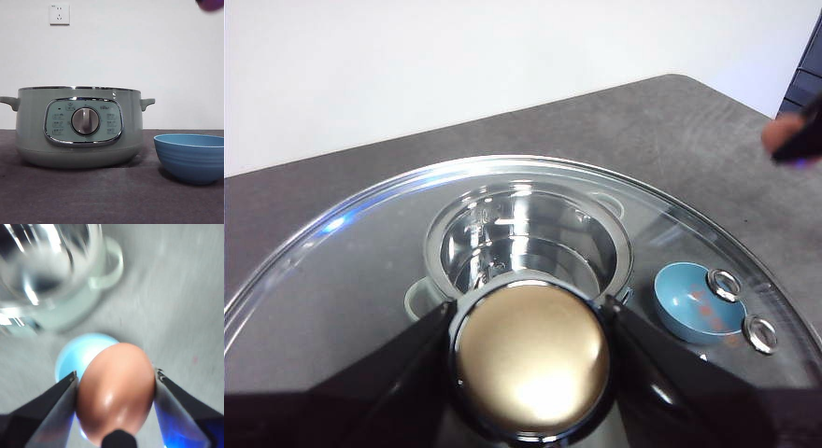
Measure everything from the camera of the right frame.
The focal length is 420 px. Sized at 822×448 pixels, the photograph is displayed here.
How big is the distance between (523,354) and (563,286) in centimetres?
2.2

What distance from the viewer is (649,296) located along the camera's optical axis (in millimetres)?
581

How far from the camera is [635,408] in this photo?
0.10m

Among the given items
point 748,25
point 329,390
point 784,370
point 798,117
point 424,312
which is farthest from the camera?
point 748,25

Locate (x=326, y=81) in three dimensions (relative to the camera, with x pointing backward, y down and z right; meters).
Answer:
(-0.760, -0.255, -0.363)

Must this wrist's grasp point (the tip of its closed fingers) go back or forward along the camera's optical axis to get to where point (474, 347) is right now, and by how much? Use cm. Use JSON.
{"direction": "back", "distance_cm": 2.2}

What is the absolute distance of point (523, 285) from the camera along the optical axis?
11.1cm

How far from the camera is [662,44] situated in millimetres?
1119

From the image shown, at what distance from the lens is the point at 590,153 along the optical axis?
865 mm

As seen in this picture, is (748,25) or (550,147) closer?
(550,147)

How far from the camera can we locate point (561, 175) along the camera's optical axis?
213 mm

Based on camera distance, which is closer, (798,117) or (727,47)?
(798,117)

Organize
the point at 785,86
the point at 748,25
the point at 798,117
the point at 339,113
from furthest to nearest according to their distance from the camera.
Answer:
the point at 785,86
the point at 748,25
the point at 339,113
the point at 798,117

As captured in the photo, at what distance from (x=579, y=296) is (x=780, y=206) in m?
0.78

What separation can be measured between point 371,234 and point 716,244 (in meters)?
0.16

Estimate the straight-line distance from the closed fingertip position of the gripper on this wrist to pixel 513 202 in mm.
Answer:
93

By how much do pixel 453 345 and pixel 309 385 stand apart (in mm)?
214

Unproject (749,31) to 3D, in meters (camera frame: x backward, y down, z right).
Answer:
(-1.268, -0.577, 0.653)

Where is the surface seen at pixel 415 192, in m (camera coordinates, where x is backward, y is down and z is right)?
(-0.200, -0.015, -0.054)

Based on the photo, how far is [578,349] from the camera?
10.1cm

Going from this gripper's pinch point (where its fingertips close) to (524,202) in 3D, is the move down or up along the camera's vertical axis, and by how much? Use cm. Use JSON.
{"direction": "up", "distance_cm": 4.0}

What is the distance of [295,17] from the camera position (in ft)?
2.21

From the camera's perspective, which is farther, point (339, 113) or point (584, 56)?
point (584, 56)

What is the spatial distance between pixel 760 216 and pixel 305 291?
73.3cm

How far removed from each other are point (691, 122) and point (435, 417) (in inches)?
39.01

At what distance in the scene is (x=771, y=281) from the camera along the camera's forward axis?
17.5 cm

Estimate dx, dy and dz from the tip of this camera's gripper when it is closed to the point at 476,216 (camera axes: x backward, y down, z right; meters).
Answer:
(-0.078, -0.033, -0.026)
